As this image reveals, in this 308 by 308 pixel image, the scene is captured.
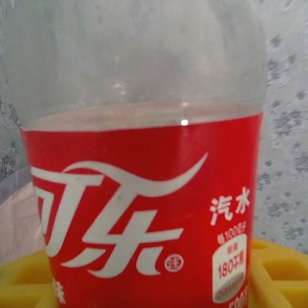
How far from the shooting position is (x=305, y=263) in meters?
0.066

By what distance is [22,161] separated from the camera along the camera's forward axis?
39.2cm

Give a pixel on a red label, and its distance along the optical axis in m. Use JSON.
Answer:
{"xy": [143, 205], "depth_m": 0.048}

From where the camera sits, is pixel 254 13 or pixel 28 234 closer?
pixel 254 13

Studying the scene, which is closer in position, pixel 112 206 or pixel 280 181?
pixel 112 206

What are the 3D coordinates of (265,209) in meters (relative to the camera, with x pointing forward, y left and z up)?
(0.502, -0.225, -0.112)

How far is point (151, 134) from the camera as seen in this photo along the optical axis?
0.152 ft

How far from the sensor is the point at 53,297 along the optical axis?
55mm

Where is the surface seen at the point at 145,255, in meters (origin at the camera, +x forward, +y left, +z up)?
(0.050, 0.002, -0.020)

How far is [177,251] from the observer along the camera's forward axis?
0.050 metres

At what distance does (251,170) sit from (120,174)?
3.1 cm

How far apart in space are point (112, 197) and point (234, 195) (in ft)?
0.085

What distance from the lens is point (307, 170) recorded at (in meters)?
0.424

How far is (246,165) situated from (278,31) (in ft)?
1.052

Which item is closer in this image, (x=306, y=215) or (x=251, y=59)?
(x=251, y=59)

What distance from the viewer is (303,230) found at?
518 mm

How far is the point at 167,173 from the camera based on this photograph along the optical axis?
0.048 meters
